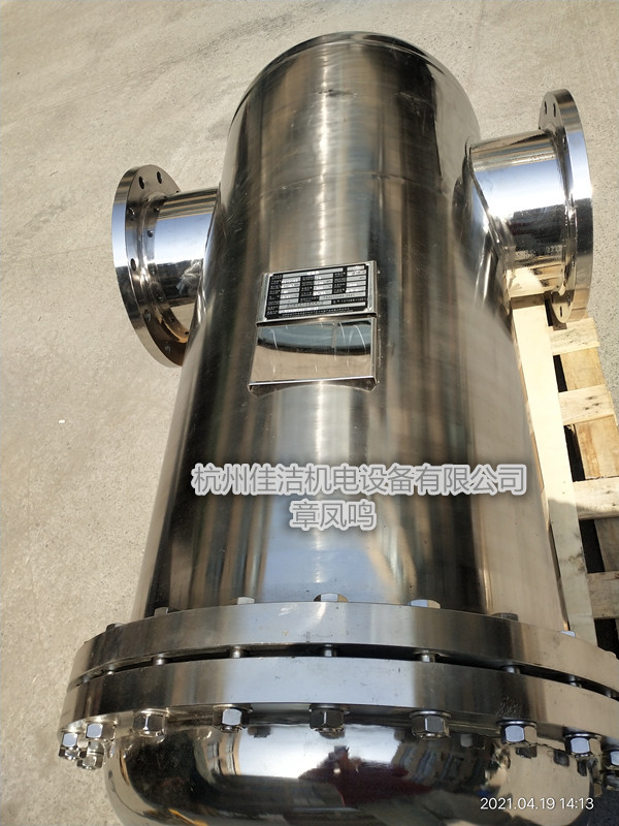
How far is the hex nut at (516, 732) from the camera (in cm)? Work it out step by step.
Endpoints: (500, 733), (536, 733)
Real span ≈ 3.4 cm
Span in pixels = 536 - 500 = 36 px
Focal length ≈ 720 px
Distance from the camera = focal length × real span / span in pixels = 720 × 3.4 / 36 = 68.0 cm
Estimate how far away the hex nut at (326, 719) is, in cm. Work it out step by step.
Endpoints: (309, 721), (344, 721)
Real span ≈ 3.2 cm
Span in pixels = 344 - 309 = 35 px
Distance from the camera = focal length × real span / span in pixels = 720 × 3.2 / 35 = 65.8 cm
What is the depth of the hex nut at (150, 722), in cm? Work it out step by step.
Endpoints: (133, 724), (166, 724)
Real span ≈ 3.3 cm
Span in pixels = 166 - 133 = 33 px
Distance from the camera = focal length × real span / span in pixels = 720 × 3.3 / 33 = 72.0 cm
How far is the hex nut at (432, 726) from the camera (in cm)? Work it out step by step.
Endpoints: (411, 725), (449, 725)
Real span ≈ 3.5 cm
Span in pixels = 449 - 411 = 38 px
Distance from the camera = focal length × real span / span in pixels = 720 × 3.5 / 38 = 66.3 cm
